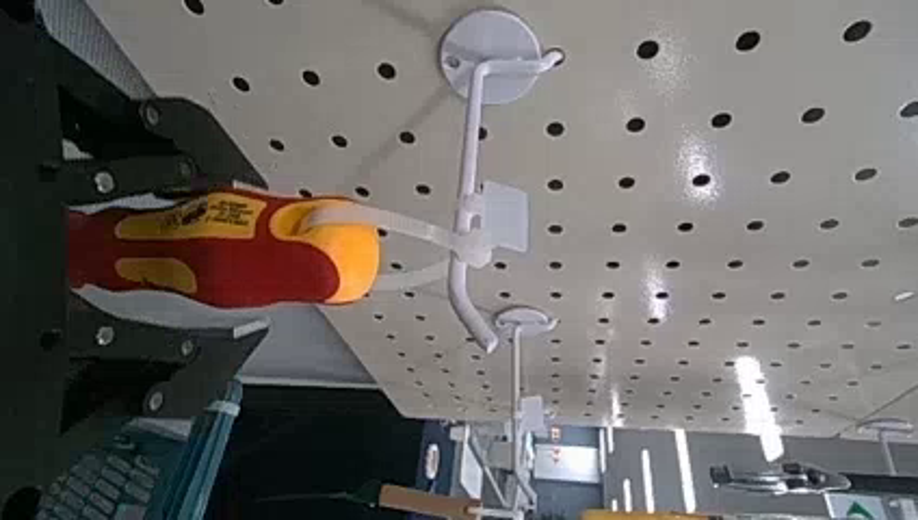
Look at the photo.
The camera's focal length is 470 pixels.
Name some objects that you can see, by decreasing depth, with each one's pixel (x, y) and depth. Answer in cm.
white metal pegboard hook: [488, 57]; 15.2 cm
white zip tie: [473, 248]; 10.9 cm

